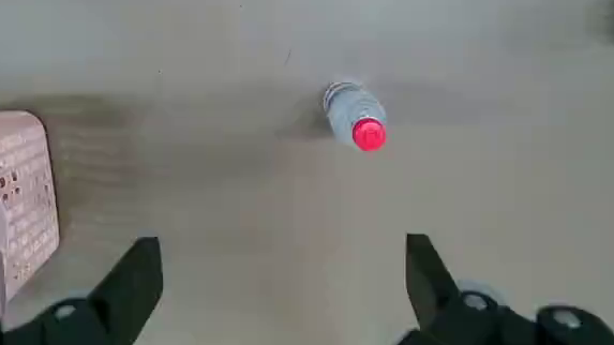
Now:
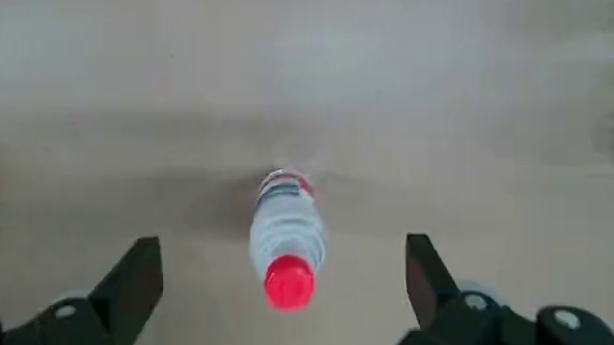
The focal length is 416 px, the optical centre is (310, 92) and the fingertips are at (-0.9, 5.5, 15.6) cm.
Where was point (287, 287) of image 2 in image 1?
[369, 135]
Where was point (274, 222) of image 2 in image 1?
[348, 104]
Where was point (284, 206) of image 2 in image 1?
[352, 95]
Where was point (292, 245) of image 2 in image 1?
[366, 112]
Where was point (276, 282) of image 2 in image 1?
[361, 132]
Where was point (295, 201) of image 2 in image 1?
[358, 93]
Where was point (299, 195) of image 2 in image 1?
[359, 91]
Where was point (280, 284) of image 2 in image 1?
[363, 133]
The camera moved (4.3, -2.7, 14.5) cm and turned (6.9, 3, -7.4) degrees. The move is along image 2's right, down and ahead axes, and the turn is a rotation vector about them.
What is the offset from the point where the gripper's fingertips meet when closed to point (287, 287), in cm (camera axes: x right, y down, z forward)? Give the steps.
Match in image 1: (369, 135)
Lens distortion: small
Without the rotation = (369, 135) rotated by (-6.9, -3, 7.4) degrees = (339, 192)
Parallax in y = 192 - 287 = -95 px
Pixels from centre = 192 - 92 = 100 px
Depth = (focal length * move down - pixels from centre * move ahead) / parallax = (416 * (-2.7) - 100 * 14.5) / (-95) = (-1123.2 - 1450) / (-95) = -2573.2 / (-95) = 27.1 cm
Right of the camera = (x - centre x) * depth / focal length = (287 - 310) * 27.1 / 416 = -1.5 cm
Down from the camera = (y - centre y) * depth / focal length = (287 - 92) * 27.1 / 416 = 12.7 cm
Offset = (right, down, depth) - fingertips = (-1.5, 12.7, 27.1) - (-0.9, 5.5, 15.6) = (-0.6, 7.2, 11.5) cm
Between the fingers? no
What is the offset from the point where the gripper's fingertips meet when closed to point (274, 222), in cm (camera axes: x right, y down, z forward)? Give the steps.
Match in image 1: (348, 104)
Lens distortion: small
Without the rotation = (348, 104) rotated by (-6.9, -3, 7.4) degrees = (321, 158)
Parallax in y = 158 - 222 = -64 px
Pixels from centre = 158 - 92 = 66 px
Depth = (focal length * move down - pixels from centre * move ahead) / parallax = (416 * (-2.7) - 66 * 14.5) / (-64) = (-1123.2 - 957) / (-64) = -2080.2 / (-64) = 32.5 cm
Right of the camera = (x - centre x) * depth / focal length = (274 - 310) * 32.5 / 416 = -2.8 cm
Down from the camera = (y - centre y) * depth / focal length = (222 - 92) * 32.5 / 416 = 10.2 cm
Offset = (right, down, depth) - fingertips = (-2.8, 10.2, 32.5) - (-0.9, 5.5, 15.6) = (-1.9, 4.7, 16.9) cm
Between the fingers? no
